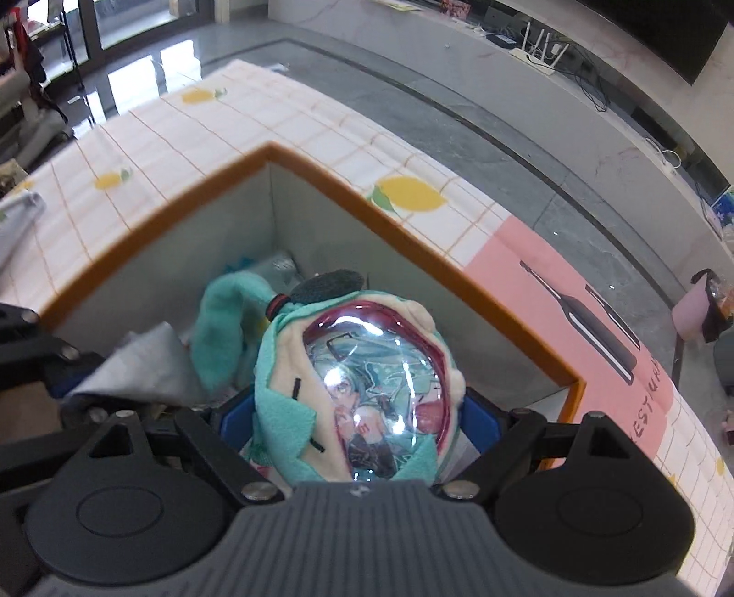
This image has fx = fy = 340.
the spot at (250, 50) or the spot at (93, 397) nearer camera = spot at (93, 397)
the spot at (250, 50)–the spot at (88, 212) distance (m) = 1.614
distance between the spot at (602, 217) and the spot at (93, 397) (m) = 1.467
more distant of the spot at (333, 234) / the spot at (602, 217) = spot at (602, 217)
